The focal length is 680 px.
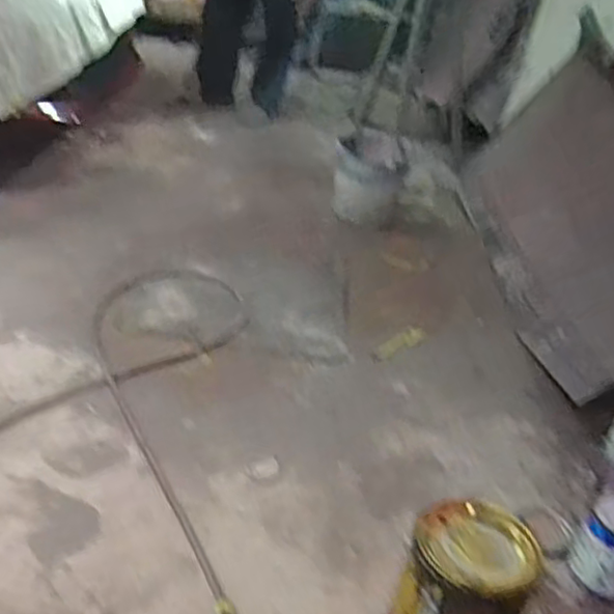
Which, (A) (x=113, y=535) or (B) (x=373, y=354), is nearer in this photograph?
(A) (x=113, y=535)

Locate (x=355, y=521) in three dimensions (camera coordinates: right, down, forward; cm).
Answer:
(7.9, 35.6, 112.9)

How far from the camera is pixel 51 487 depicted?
1.110 meters

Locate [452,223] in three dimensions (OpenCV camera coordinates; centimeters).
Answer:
(52.6, -30.1, 256.2)

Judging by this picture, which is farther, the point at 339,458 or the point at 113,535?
the point at 339,458

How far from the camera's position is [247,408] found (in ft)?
4.533

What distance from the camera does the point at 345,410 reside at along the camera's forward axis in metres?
1.415

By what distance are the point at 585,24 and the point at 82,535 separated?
2.411 meters

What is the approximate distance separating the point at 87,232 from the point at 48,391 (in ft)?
2.702

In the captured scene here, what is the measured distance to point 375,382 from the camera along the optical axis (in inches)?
59.78

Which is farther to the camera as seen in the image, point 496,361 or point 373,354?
point 496,361

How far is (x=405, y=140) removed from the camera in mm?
2615

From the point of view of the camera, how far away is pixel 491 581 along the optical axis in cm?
83.3

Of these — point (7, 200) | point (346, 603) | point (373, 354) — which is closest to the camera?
point (346, 603)

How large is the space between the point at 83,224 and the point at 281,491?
1.258 meters

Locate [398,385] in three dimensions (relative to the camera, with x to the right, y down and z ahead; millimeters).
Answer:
(199, 173, 1511)

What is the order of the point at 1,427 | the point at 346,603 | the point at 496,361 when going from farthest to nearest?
1. the point at 496,361
2. the point at 1,427
3. the point at 346,603

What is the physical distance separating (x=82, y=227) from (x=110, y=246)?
6.30 inches

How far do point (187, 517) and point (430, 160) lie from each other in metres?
2.044

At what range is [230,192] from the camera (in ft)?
7.682

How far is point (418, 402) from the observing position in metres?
1.420

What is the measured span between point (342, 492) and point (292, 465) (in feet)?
0.371

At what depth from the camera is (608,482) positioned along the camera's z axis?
116.7 cm
